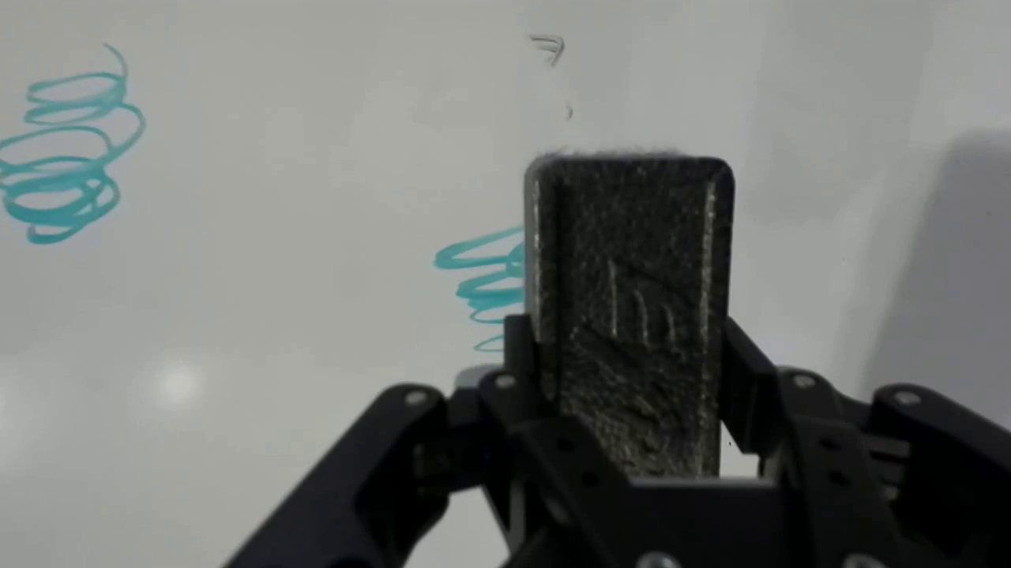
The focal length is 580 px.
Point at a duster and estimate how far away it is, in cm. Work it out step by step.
Pixel: (632, 277)
Endpoints: (526, 312), (727, 317)
Size in pixels = √((727 − 526)² + (317 − 312)²) = 201 px
True size ≈ 4.9 cm
Distance from the camera = focal length × true size ÷ size in pixels = 580 × 4.9 ÷ 201 = 14.1 cm
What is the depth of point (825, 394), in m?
0.120
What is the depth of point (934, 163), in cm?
27.9
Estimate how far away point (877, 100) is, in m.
0.274
